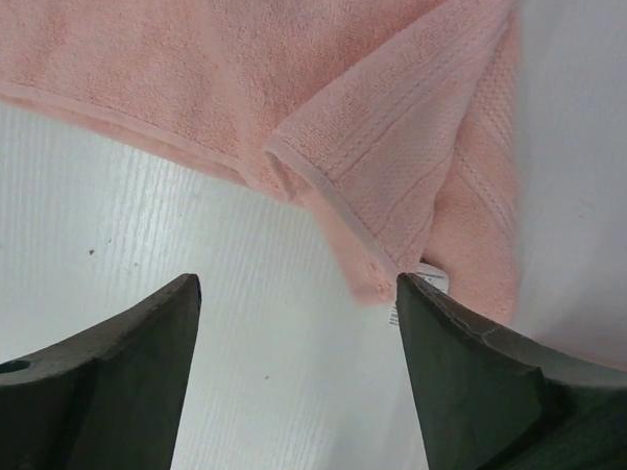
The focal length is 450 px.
Would you say point <164, 313> lies more than 230 millimetres from where the camera is? Return a boolean.
=> false
Which is closer: point <500, 197>, point <357, 145>?
=> point <357, 145>
Give the depth of point <57, 99> relative to the camera. [mm] A rough figure will do. Leave out the unit.
=> 243
